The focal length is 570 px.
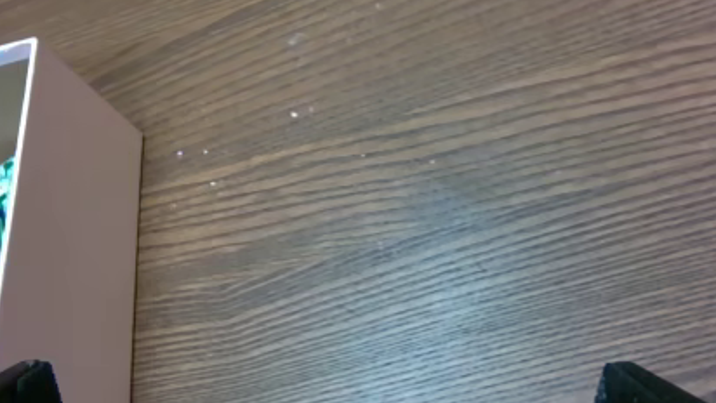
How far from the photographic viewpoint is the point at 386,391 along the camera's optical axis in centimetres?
27.2

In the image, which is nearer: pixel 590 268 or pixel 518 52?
pixel 590 268

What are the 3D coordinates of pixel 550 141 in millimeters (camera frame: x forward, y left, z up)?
(303, -100, 32)

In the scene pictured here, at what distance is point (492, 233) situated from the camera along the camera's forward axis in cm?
29.1

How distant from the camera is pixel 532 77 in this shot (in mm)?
319

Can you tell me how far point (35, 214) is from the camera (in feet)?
0.789

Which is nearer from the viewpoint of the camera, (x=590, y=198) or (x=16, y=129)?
(x=590, y=198)

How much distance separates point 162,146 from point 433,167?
171 millimetres

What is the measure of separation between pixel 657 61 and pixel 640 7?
0.037m

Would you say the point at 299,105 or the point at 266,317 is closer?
the point at 266,317

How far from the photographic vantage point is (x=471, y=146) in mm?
310

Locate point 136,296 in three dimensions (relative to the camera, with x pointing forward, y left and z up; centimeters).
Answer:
(31.5, 12.7, -5.4)

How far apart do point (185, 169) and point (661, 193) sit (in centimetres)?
26.0

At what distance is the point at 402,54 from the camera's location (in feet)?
1.122

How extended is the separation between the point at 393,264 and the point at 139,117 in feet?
0.650

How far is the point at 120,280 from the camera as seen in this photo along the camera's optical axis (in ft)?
0.995

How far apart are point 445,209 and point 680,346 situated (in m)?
0.120

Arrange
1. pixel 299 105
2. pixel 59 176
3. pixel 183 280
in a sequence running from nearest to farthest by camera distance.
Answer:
pixel 59 176
pixel 183 280
pixel 299 105

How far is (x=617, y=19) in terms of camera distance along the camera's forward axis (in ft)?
1.057

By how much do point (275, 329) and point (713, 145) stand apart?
23.6 centimetres

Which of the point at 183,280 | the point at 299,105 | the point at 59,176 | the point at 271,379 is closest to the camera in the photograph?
the point at 59,176

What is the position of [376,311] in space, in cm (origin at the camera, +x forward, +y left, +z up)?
(28.7, -0.9, -5.5)

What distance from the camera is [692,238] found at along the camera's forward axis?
272mm
